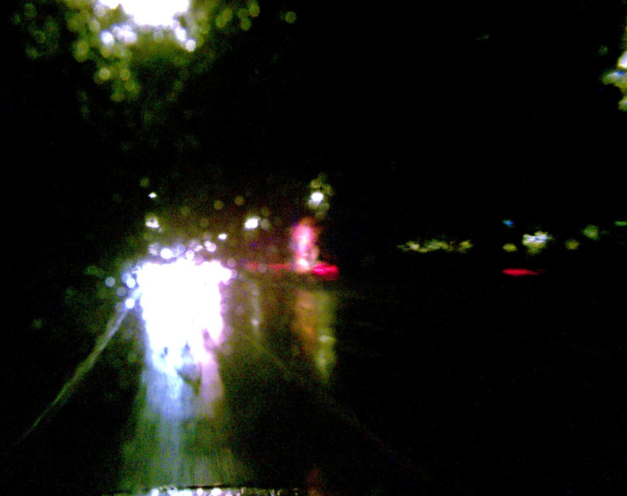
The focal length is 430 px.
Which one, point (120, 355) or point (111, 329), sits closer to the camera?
point (120, 355)

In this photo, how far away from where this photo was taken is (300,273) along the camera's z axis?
30642mm

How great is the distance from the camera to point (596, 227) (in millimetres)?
26454

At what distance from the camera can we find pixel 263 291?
24.0m

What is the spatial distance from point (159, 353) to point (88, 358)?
1409 mm

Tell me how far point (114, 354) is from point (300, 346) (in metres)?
3.74

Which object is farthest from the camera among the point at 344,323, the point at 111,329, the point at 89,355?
the point at 344,323

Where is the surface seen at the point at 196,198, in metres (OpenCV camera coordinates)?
(-9.90, -4.22, 36.03)

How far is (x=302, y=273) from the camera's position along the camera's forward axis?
100 ft

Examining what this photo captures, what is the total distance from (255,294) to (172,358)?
13728 mm

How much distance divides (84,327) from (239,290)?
14717 mm

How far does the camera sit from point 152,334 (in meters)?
10.2

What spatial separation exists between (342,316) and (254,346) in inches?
188

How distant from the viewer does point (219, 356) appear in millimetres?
7648

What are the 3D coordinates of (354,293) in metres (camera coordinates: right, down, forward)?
(1.73, 1.94, 19.10)

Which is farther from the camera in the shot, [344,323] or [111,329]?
[344,323]

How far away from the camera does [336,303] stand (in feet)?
55.9

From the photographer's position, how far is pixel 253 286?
95.4ft

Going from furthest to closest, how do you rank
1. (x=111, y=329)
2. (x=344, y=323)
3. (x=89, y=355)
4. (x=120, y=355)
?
1. (x=344, y=323)
2. (x=111, y=329)
3. (x=120, y=355)
4. (x=89, y=355)

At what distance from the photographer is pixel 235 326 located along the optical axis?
11.4 metres

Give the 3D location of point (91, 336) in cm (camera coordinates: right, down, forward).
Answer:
(-487, 196, 888)

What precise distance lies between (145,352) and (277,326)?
3868mm

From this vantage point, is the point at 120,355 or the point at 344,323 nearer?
the point at 120,355
